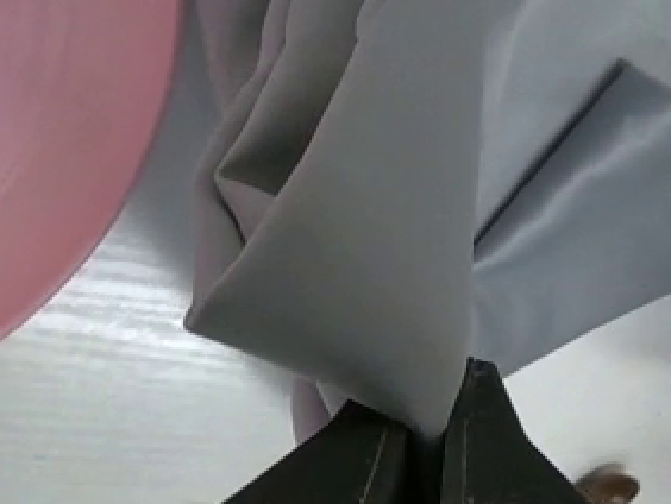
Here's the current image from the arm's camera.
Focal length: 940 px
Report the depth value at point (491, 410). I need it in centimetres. 11.5 centimetres.
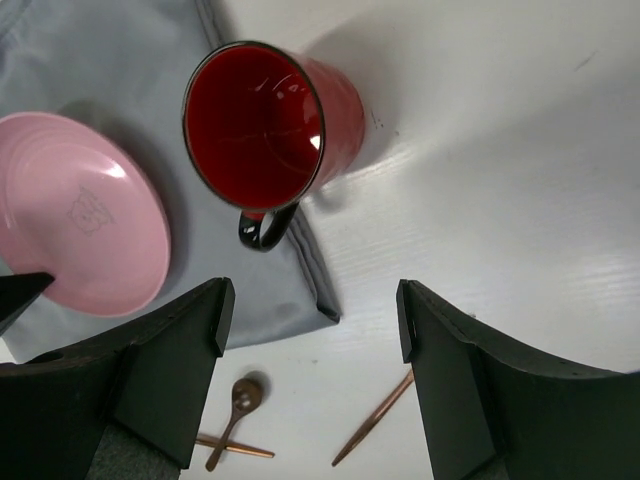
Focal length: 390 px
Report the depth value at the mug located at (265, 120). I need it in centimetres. 27.7 centimetres.
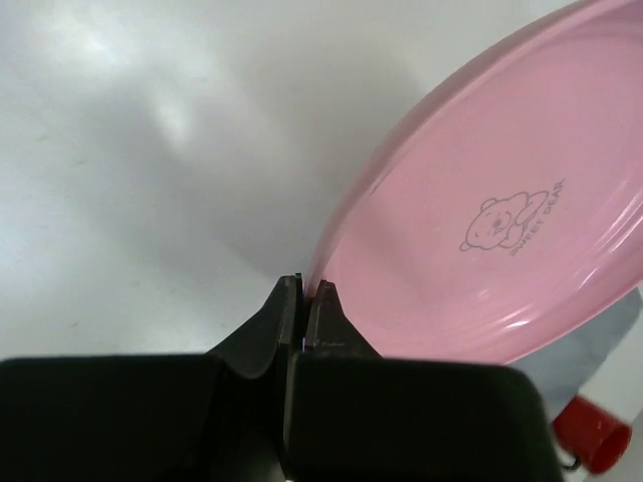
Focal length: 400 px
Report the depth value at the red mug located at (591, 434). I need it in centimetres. 52.4 centimetres.
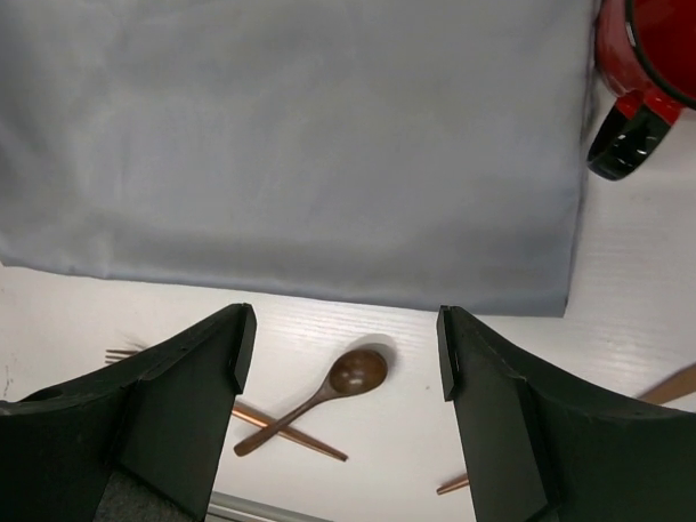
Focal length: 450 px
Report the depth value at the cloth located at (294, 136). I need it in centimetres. 29.0 centimetres.
